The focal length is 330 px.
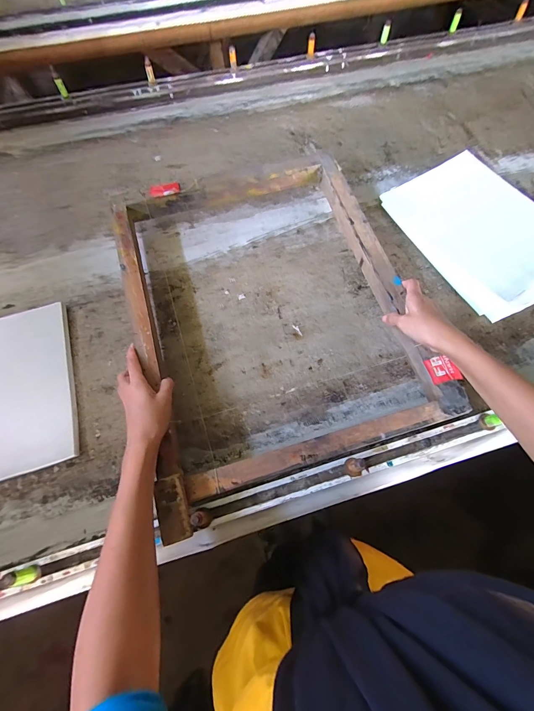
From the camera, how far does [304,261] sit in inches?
23.15

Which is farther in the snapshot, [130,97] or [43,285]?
[130,97]

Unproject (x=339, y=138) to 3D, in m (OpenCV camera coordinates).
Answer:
(0.158, -0.472, 0.727)

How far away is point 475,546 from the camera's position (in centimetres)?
111.6

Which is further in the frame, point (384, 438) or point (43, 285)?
point (43, 285)

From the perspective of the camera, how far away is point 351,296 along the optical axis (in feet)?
1.83

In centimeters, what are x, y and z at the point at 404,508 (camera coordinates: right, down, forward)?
(51.1, 56.7, 123.6)

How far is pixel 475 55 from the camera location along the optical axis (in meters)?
0.84

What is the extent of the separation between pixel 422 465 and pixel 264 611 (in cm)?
27.1

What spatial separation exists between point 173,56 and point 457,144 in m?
0.88

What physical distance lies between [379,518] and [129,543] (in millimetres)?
1181

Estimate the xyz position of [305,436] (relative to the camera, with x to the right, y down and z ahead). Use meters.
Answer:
(0.054, 0.113, 0.465)

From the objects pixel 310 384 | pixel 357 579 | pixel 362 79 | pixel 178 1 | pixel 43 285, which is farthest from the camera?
pixel 178 1

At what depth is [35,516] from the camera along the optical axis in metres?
0.42

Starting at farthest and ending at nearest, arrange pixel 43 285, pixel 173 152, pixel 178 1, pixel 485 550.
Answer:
pixel 485 550 > pixel 178 1 > pixel 173 152 > pixel 43 285

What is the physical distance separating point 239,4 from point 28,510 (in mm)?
1336

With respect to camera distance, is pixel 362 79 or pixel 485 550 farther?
pixel 485 550

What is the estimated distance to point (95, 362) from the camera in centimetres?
51.0

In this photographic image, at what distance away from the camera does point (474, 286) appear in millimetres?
522

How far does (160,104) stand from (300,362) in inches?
27.55

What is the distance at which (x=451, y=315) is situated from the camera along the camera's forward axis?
54.5cm

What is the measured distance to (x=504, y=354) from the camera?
1.673 feet

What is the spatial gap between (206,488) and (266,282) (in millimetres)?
342
